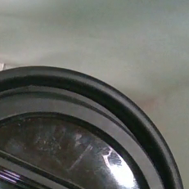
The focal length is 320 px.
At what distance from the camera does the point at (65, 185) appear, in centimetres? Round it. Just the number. 8
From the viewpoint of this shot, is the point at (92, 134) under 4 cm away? No
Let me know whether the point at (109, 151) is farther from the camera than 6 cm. Yes
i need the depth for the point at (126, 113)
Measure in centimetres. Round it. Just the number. 9
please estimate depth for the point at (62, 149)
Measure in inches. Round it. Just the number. 3
